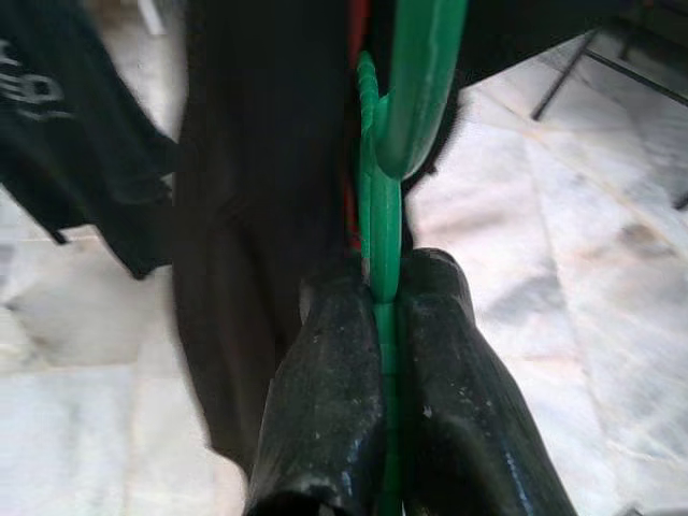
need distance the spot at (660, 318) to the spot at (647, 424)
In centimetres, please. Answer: Straight line: 22.4 centimetres.
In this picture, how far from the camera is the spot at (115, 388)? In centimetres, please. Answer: It's roughly 79.1 centimetres from the lens.
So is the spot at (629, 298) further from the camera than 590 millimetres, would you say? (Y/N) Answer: Y
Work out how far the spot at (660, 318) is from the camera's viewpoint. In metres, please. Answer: Looks like 0.866 metres.
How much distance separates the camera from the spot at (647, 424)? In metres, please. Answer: Looks like 0.766 metres.
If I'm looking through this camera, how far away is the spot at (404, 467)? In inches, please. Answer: Its depth is about 2.6 inches.
